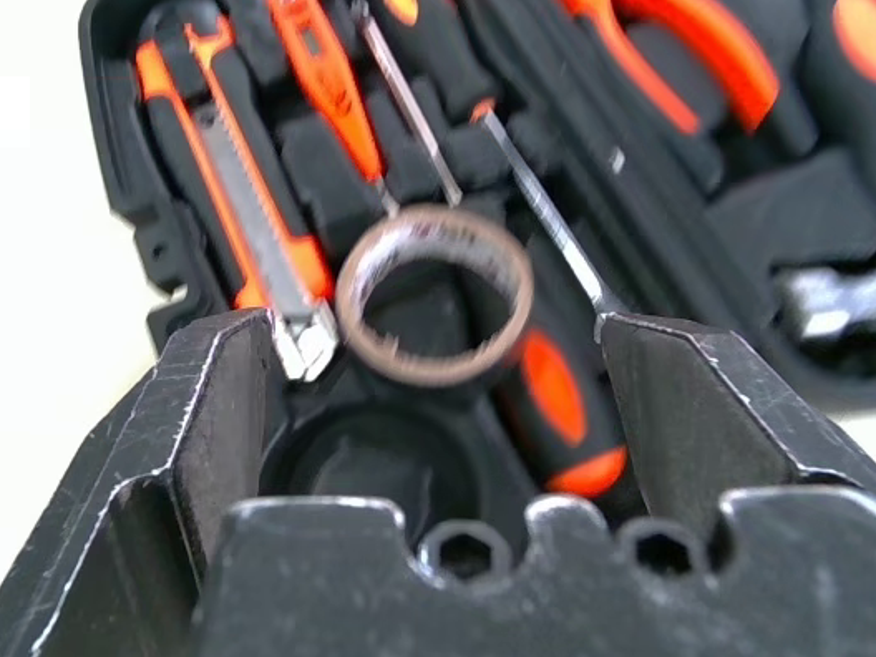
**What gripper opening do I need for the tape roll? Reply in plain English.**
About 0.052 metres.

